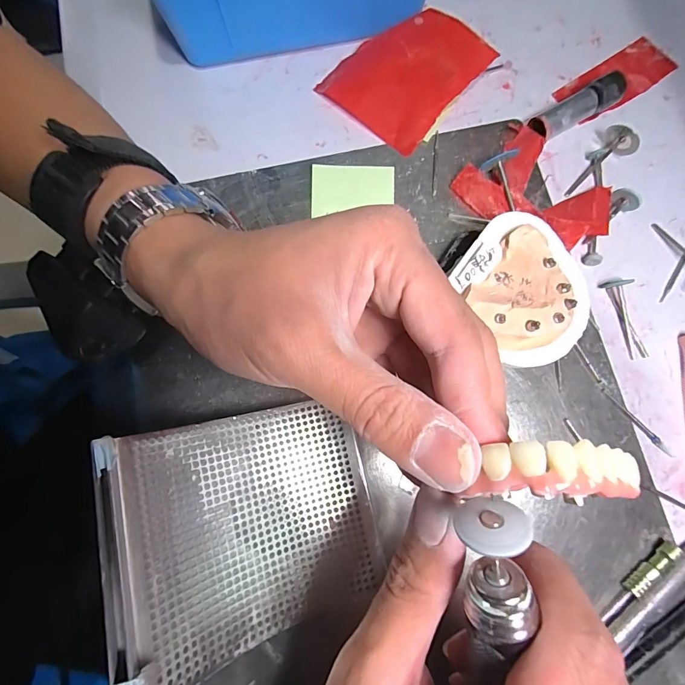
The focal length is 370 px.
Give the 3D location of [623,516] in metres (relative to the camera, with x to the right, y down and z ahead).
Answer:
(0.147, 0.091, 0.192)

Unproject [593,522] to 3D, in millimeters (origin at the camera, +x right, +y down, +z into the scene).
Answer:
(130, 94, 190)

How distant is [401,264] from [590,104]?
214 mm

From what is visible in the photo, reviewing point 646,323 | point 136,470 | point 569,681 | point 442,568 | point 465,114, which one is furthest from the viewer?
point 465,114

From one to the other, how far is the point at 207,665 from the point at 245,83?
0.314 m

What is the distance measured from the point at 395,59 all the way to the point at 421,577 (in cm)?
27.5

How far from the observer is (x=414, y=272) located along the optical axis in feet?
0.352

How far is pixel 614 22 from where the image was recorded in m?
0.249

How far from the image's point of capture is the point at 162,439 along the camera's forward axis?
15.6 cm

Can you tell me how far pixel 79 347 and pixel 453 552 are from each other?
17.8 cm

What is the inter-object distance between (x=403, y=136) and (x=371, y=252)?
0.165m

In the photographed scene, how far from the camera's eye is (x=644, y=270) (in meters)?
0.218

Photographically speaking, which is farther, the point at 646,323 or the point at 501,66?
the point at 501,66

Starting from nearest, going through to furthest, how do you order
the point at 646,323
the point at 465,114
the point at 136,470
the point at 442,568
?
the point at 442,568 < the point at 136,470 < the point at 646,323 < the point at 465,114

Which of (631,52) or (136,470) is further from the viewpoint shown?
(631,52)

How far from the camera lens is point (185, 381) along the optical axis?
0.206 metres

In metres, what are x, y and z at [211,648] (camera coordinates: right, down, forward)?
(-0.053, 0.123, 0.148)

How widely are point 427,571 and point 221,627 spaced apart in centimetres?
10.1

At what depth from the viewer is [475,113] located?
23.9 centimetres

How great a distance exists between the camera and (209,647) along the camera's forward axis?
14.7 cm

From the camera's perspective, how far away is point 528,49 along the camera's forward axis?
0.247 meters

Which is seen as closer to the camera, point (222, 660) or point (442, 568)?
point (442, 568)

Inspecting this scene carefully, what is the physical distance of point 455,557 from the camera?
0.348 feet
